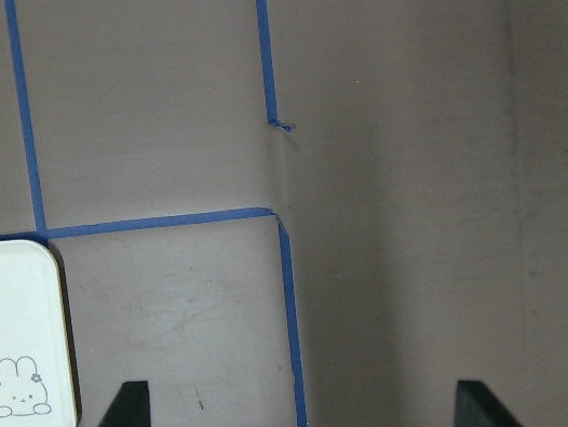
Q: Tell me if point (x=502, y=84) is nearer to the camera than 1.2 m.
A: Yes
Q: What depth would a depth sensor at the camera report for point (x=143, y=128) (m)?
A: ~0.486 m
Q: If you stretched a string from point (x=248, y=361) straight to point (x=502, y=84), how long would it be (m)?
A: ~0.374 m
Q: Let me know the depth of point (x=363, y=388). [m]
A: ~0.522 m
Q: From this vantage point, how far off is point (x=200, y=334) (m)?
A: ~0.509 m
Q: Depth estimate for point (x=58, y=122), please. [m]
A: ~0.483 m
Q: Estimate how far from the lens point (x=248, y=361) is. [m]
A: ~0.514 m
